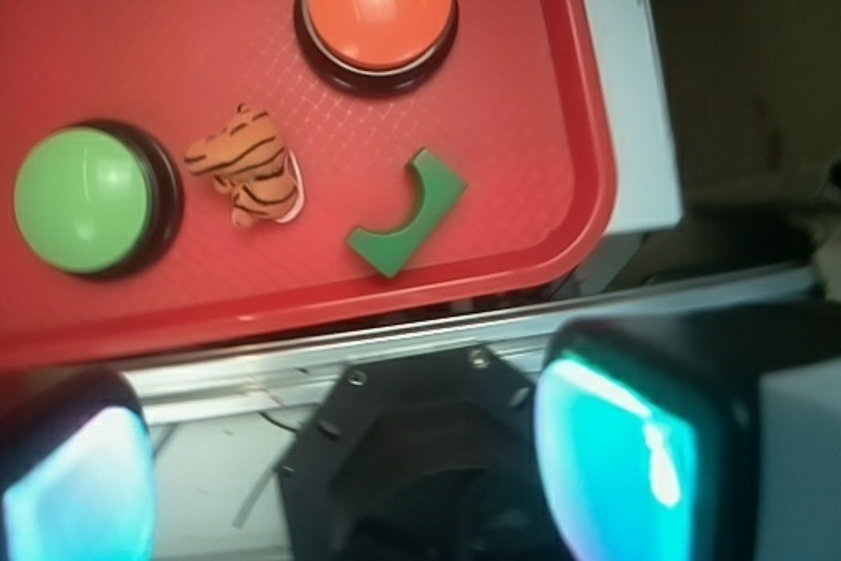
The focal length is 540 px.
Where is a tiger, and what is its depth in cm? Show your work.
Pixel: (249, 164)
Opposite edges: (219, 131), (292, 218)
Size in pixels = sqrt((292 - 219)^2 + (218 - 131)^2) = 114 px
Actual size ≈ 5.9 cm
Distance from the camera = focal length * actual size / size in pixels = 540 * 5.9 / 114 = 27.9 cm
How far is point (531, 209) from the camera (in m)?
0.29
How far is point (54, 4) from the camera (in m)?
0.30
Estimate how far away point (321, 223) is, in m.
0.29
